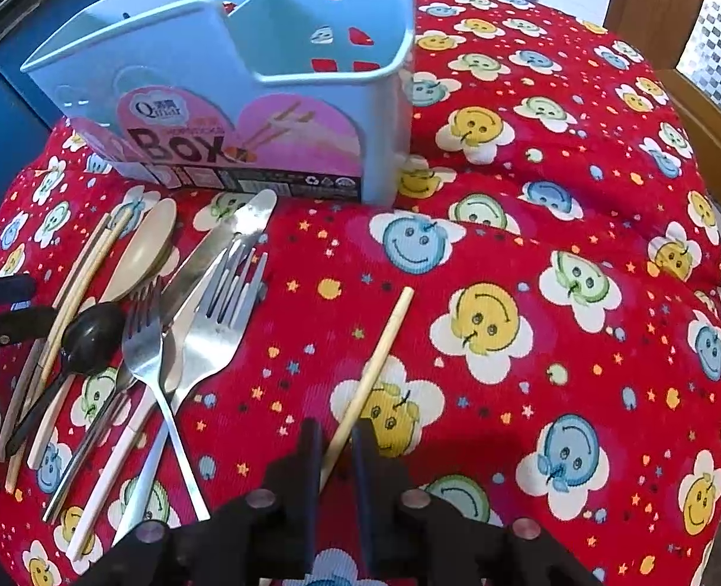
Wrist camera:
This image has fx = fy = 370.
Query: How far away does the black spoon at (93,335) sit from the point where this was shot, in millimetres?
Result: 135 mm
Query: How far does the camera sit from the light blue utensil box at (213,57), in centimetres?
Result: 9.4 cm
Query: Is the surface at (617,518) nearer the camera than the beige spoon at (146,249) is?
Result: Yes
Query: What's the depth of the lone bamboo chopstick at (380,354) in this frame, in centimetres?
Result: 13.0 cm
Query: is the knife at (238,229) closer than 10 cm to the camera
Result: No
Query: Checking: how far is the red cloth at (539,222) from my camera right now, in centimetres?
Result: 16.3 cm
